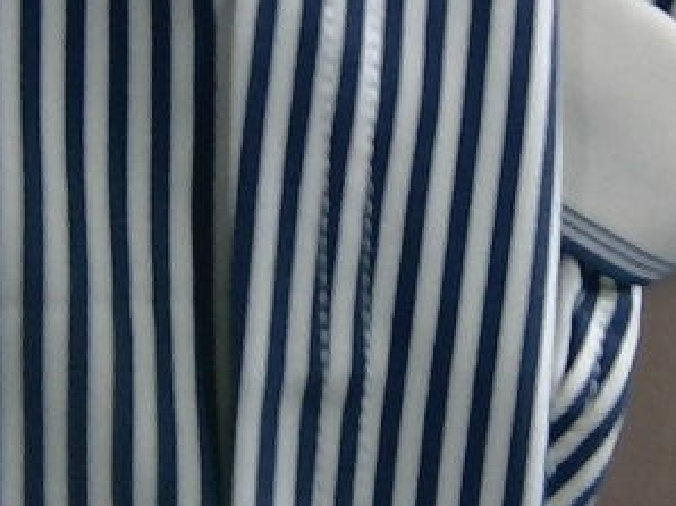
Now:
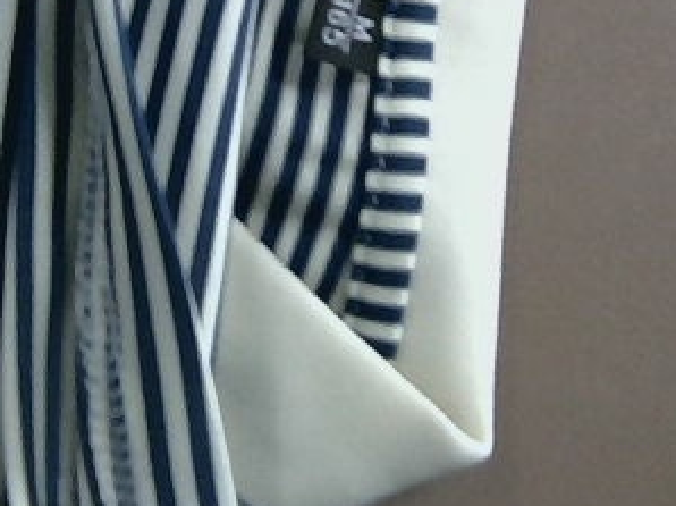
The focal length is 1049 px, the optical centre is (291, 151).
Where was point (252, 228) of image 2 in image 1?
out of view
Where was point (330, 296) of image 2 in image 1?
[669, 10]
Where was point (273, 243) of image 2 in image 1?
out of view
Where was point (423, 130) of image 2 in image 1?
out of view
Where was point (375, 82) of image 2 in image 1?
out of view
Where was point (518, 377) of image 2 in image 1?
out of view
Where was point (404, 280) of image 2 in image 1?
out of view
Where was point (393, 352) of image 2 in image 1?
out of view
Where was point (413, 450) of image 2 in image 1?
out of view
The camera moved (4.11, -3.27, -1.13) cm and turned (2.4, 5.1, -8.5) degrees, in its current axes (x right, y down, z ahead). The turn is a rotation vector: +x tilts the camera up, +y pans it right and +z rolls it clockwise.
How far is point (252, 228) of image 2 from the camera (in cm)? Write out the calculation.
In image 1: out of view, so can't triangulate
Estimated depth ≈ 18.6 cm
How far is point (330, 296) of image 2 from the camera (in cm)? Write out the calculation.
In image 1: (669, 10)
Lens distortion: small
Without the rotation = (669, 10) rotated by (-2.4, -5.1, 8.5) degrees = (578, 106)
Shift in x = 578 - 330 = 248 px
Pixels from centre = 578 - 291 = 287 px
Depth = (focal length × move right - pixels from centre × move ahead) / shift = (1049 × 4.11 - 287 × (-1.13)) / 248 = (4311.39 - (-324.31)) / 248 = 4635.7 / 248 = 18.7 cm
